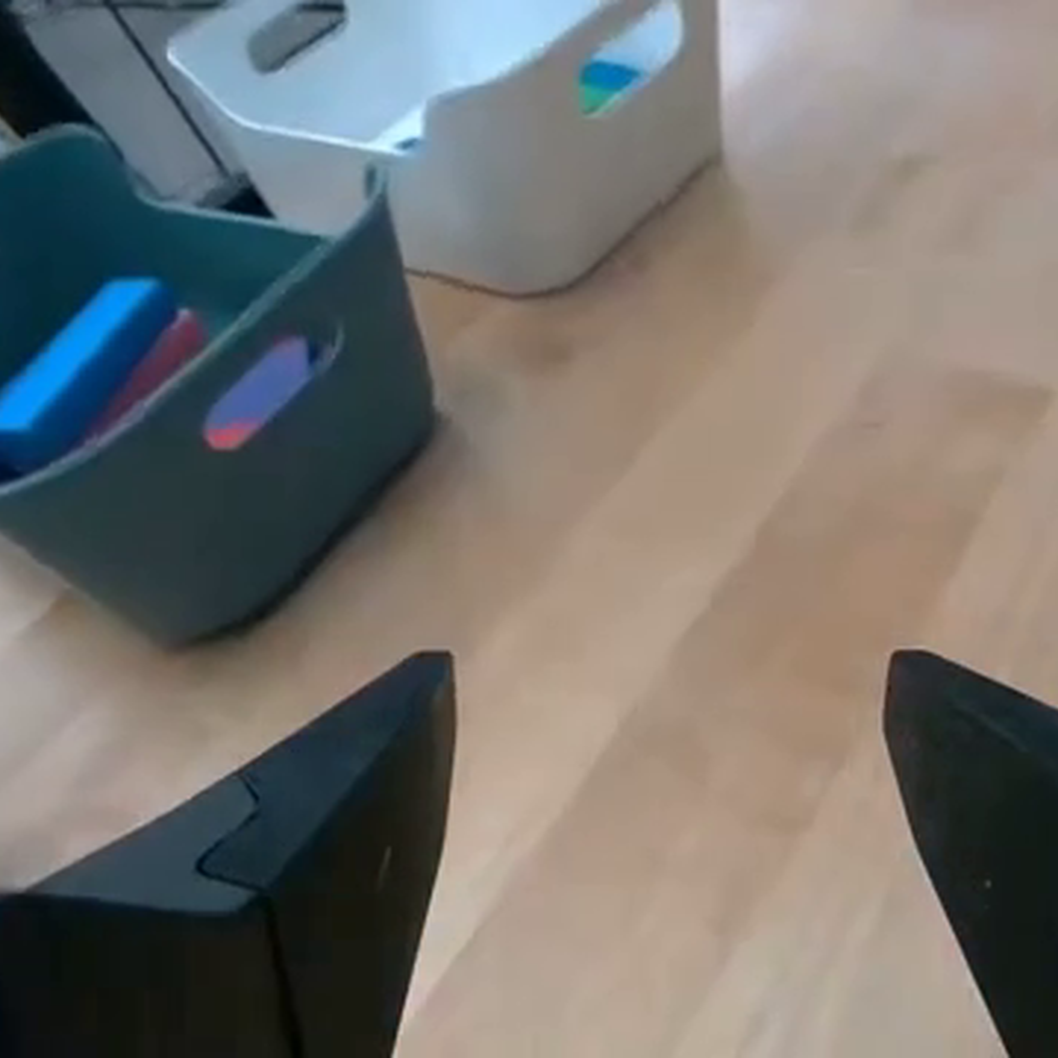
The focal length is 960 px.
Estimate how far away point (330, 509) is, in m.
0.27
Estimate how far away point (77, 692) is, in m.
0.27
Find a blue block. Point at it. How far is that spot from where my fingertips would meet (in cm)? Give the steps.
Where the fingertips would meet: at (663, 706), depth ≈ 11.0 cm
Blue block: at (42, 412), depth ≈ 28.6 cm
Forward = object depth − fingertip depth = 28.6 − 11.0 = 17.6 cm
Right of the fingertips ≈ -17.1 cm
Down from the fingertips ≈ -5.8 cm
Distance = √(forward² + right² + down²) = √(17.6² + (-17.1)² + (-5.8)²) = 25.2 cm
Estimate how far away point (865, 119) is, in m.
0.37
